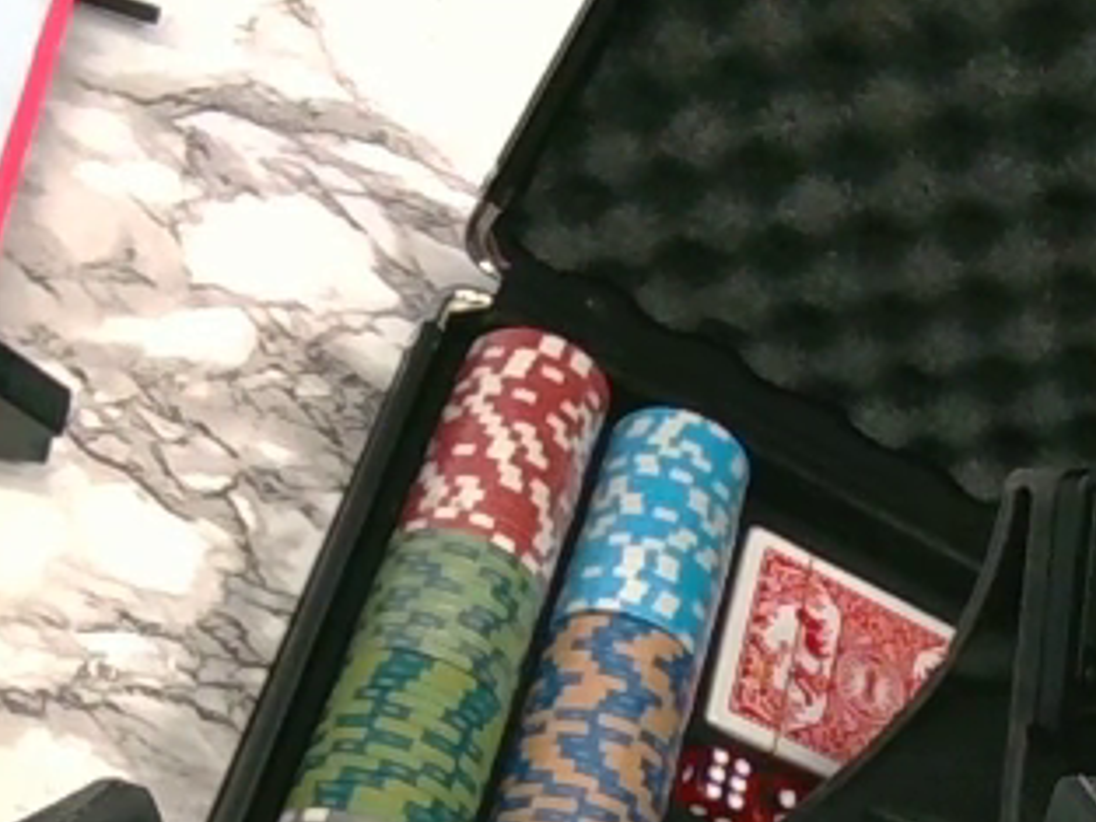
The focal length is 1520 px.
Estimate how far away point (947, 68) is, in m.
0.36
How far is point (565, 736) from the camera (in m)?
0.34
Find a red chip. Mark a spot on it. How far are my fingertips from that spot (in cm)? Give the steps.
Where the fingertips would meet: pixel (607, 815), depth ~ 14.9 cm
Red chip: pixel (498, 484), depth ~ 36.0 cm
Ahead = object depth - fingertip depth = 36.0 - 14.9 = 21.1 cm
Right of the fingertips ~ -3.6 cm
Down from the fingertips ~ -5.2 cm
Distance = sqrt(ahead**2 + right**2 + down**2) = sqrt(21.1**2 + (-3.6)**2 + (-5.2)**2) = 22.0 cm
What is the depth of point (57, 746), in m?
0.33
